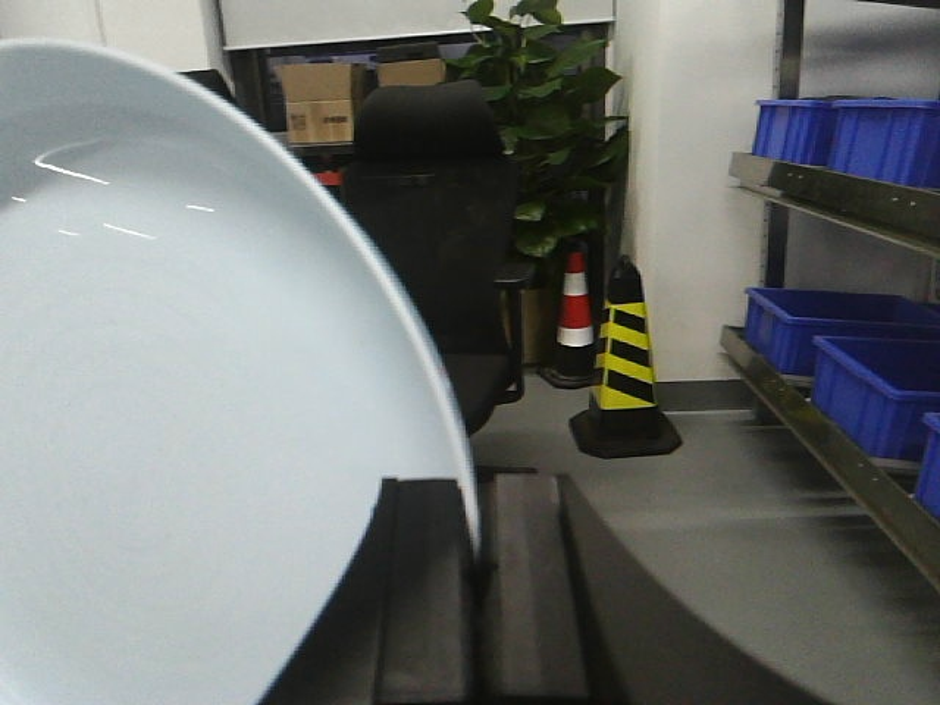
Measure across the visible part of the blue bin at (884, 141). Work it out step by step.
Real size: about 15.3 cm
Endpoints: (884, 99), (884, 179)
Size in the image = 179 - 99 = 80 px
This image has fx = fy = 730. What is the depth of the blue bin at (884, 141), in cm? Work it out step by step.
Depth = focal length * real size / size in the image = 730 * 15.3 / 80 = 139.6 cm
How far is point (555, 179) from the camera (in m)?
2.797
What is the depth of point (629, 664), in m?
0.068
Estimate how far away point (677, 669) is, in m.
0.068
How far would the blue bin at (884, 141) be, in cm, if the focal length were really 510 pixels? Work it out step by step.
Depth = focal length * real size / size in the image = 510 * 15.3 / 80 = 97.5 cm
